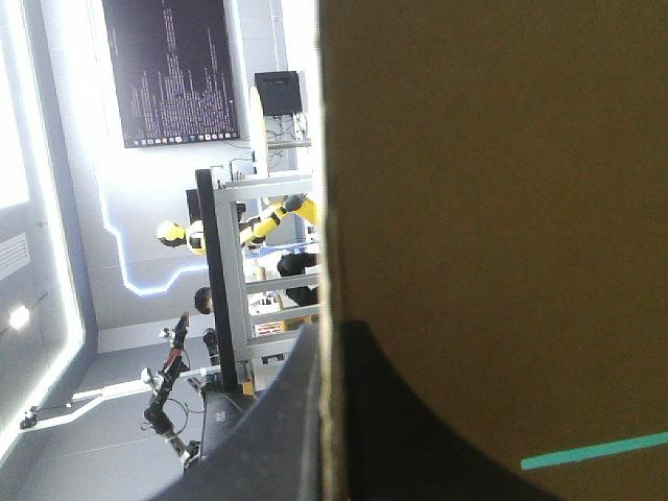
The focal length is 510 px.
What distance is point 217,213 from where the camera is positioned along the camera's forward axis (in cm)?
161.4

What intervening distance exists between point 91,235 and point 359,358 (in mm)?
5372

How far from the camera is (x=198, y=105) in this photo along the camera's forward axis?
493.7cm

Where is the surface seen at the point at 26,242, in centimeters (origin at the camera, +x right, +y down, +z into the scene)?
(-244.2, 14.4, 420.1)

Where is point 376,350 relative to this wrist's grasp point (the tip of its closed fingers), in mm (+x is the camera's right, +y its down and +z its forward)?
(7, -7, -20)

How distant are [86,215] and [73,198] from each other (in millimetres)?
188

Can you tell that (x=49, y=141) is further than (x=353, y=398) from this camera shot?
Yes

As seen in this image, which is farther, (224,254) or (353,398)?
(224,254)

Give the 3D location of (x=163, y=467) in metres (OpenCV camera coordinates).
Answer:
(-1.090, 1.589, 3.413)

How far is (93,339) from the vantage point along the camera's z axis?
4972 millimetres

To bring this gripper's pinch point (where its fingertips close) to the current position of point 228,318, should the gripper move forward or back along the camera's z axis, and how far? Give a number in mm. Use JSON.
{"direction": "forward", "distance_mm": 1580}

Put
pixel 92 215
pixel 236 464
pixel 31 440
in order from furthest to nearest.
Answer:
1. pixel 92 215
2. pixel 31 440
3. pixel 236 464

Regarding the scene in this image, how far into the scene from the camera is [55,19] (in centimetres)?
456.1

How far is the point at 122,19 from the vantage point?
4665 millimetres

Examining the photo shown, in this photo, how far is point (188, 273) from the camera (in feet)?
17.10

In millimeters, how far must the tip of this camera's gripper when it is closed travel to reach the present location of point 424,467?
57

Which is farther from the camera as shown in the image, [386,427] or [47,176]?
[47,176]

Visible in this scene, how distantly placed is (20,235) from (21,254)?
150mm

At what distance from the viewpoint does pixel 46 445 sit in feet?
12.02

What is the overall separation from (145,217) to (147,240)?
22.9 cm

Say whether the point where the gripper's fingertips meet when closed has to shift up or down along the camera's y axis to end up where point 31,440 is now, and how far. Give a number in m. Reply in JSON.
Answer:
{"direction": "down", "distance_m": 1.452}

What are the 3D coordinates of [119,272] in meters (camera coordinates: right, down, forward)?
(-2.058, 0.472, 5.082)

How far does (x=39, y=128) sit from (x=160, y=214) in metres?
1.25

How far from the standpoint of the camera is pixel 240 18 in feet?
15.96

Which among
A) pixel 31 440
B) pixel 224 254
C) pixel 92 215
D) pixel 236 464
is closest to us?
pixel 236 464

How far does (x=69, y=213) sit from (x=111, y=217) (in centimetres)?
35.5

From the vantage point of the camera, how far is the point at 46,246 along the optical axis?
4.44 meters
